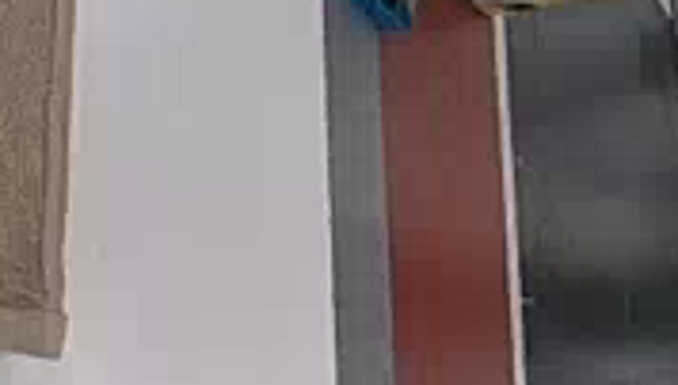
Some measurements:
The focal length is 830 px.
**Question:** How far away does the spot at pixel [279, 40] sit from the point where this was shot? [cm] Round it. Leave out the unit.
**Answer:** 44

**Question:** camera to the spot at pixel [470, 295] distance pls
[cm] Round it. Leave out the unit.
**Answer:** 260

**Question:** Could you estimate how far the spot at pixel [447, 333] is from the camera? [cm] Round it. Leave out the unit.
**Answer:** 242

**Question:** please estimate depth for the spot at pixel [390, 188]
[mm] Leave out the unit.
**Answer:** 2225

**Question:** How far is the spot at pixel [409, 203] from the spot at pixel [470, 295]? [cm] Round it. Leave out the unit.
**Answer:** 47

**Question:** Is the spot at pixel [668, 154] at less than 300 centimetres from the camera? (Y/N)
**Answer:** N

